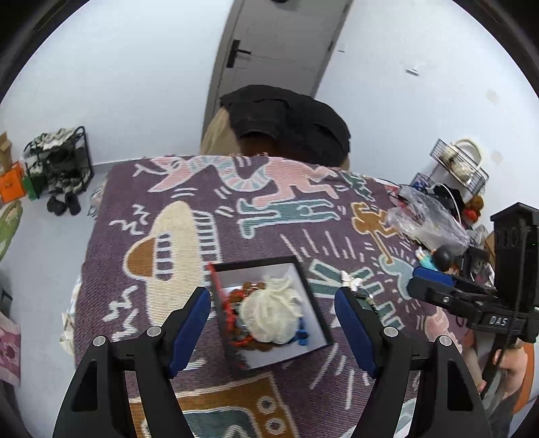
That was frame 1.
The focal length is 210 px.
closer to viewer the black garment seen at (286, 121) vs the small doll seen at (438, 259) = small doll
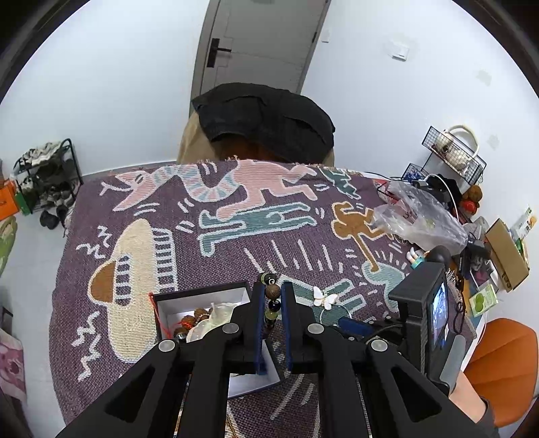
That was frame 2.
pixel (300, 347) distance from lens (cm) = 7.1
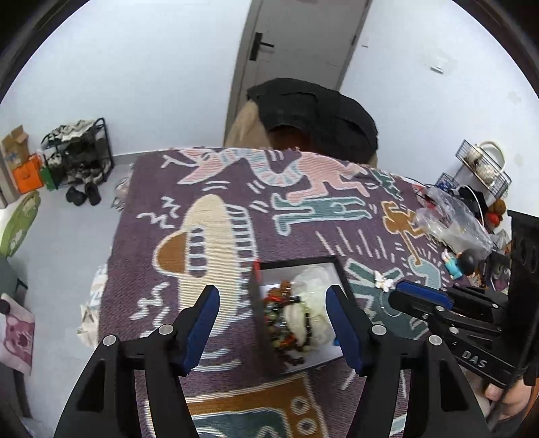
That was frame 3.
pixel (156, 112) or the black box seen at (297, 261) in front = black box seen at (297, 261)
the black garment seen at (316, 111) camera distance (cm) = 57.3
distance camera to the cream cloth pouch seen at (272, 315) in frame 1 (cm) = 21.5
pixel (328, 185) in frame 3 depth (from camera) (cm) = 44.1
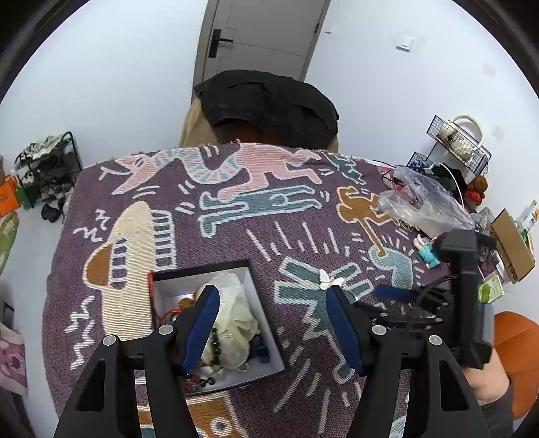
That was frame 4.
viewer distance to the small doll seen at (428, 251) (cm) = 34.7
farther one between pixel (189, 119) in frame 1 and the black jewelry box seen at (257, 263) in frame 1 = pixel (189, 119) in frame 1
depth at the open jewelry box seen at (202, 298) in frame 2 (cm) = 20.9
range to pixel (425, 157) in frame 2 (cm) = 71.3
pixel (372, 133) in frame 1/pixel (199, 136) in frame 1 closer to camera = pixel (372, 133) in frame 1
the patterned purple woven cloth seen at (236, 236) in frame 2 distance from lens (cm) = 32.9
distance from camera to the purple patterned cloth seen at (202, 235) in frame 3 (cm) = 28.3
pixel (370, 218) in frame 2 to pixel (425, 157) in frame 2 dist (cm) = 62.7
